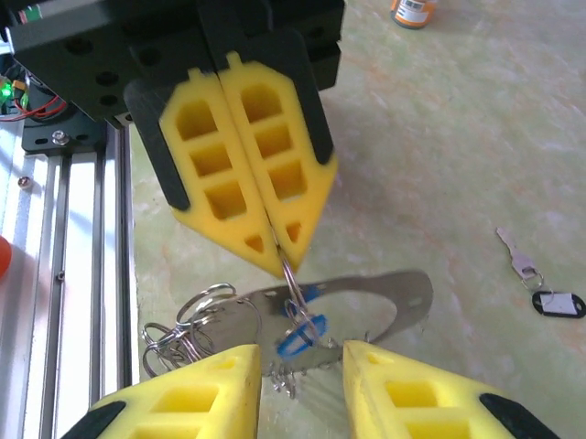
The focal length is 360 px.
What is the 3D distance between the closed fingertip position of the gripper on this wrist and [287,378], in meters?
0.186

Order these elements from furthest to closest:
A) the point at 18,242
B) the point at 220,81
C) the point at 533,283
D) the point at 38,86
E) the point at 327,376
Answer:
the point at 38,86 → the point at 533,283 → the point at 18,242 → the point at 327,376 → the point at 220,81

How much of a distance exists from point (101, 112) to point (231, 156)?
6.0cm

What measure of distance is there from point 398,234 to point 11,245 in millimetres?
327

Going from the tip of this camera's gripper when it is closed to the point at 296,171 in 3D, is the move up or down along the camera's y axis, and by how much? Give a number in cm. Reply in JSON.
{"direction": "up", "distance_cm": 5.1}

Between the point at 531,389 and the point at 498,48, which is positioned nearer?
the point at 531,389

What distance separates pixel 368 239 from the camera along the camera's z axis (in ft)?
1.055

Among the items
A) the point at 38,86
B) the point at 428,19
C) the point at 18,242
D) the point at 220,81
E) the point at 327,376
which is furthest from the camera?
the point at 428,19

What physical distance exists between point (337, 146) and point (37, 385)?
317mm

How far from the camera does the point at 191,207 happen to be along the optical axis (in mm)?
103

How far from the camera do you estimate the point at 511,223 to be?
34.4 centimetres

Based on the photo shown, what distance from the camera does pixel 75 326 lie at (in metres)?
0.266

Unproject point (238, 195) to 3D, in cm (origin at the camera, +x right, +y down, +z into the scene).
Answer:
(-1.7, -0.8, 10.9)

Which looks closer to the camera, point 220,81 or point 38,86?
point 220,81

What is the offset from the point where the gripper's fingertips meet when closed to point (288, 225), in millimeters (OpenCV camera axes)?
(-4, -35, 15)

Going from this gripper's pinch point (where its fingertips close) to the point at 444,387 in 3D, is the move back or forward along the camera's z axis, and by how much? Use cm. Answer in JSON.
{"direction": "back", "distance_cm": 2.5}

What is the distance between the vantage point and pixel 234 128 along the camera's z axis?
102mm

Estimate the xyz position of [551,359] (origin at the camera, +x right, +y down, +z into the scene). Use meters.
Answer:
(0.208, 0.114, 0.287)

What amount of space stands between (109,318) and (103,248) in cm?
6.0

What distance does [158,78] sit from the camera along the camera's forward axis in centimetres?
10.1

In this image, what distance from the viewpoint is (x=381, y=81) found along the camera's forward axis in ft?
1.375

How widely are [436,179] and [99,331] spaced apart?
0.330 metres

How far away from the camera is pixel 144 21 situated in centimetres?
9.8

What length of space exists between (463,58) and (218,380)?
1.666 feet

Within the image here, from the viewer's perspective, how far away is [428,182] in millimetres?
357

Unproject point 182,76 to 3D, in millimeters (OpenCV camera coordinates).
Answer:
(-32, -41, 101)

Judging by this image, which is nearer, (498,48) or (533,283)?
(533,283)
